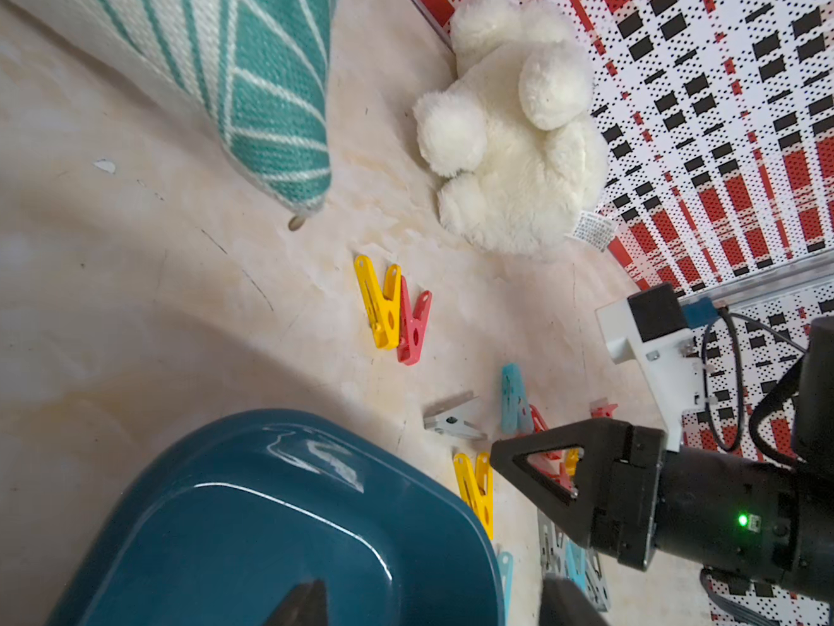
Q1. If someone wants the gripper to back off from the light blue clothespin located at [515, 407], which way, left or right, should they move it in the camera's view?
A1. left

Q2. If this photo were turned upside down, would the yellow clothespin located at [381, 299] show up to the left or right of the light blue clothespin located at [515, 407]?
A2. right

